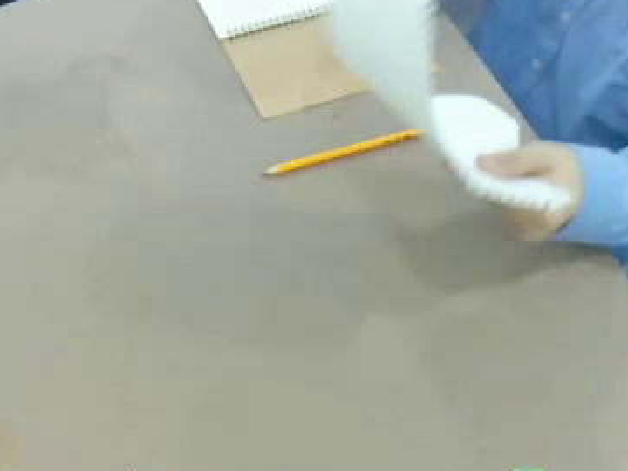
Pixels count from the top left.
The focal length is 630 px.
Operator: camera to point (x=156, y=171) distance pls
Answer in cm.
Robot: It's 59.7 cm away.
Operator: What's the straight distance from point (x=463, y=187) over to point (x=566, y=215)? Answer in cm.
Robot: Just about 12.5 cm.
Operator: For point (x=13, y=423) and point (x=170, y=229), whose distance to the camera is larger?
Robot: Point (x=170, y=229), it's more distant.
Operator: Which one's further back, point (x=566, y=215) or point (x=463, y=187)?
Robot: Point (x=463, y=187) is the farther one.
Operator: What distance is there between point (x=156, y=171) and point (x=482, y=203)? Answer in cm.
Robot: I get 31.1 cm.
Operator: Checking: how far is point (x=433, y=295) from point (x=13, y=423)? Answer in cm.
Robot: roughly 36.7 cm
